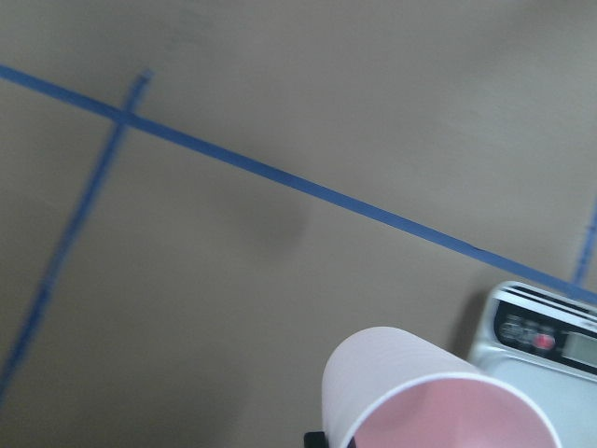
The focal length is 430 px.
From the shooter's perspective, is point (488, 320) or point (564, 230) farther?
point (564, 230)

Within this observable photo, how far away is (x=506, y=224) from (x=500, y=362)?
0.370 feet

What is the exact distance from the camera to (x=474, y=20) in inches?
14.46

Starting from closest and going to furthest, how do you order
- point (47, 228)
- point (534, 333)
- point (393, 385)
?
1. point (393, 385)
2. point (47, 228)
3. point (534, 333)

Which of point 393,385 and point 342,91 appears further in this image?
point 342,91

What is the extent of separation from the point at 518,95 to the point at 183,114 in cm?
28.0

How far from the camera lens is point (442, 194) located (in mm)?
359

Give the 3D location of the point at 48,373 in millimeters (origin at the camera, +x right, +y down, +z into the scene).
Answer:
(-184, 108, 318)

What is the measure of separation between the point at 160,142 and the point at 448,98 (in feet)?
0.77

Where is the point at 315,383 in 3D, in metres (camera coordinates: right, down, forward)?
(0.013, 0.123, 0.340)

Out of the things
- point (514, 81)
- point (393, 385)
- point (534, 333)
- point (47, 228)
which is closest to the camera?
point (393, 385)

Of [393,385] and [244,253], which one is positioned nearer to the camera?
[393,385]

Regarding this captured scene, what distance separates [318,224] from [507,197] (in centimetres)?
16.3

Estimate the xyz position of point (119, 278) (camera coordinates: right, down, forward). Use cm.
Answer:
(-13.5, 3.9, 32.6)

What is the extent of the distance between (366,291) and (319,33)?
0.21 metres

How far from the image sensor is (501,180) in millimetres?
365

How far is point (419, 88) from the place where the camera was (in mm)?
359

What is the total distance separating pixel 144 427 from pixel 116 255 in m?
0.13

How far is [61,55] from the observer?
0.33m

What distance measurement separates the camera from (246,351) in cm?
33.6

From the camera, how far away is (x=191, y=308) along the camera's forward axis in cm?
33.2

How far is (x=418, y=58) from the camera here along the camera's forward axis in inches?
14.18

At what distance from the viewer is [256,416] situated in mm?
334
